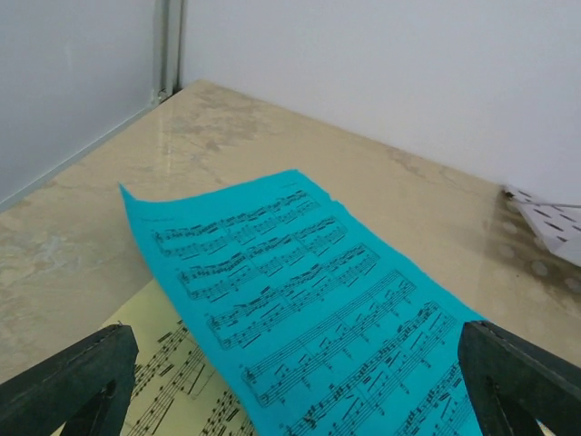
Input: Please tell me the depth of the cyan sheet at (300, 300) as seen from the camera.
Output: Depth: 0.262 m.
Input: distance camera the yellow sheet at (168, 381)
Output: Looks like 0.197 m.
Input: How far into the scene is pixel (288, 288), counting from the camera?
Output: About 0.267 m.
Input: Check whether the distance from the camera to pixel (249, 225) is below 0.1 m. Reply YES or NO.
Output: NO
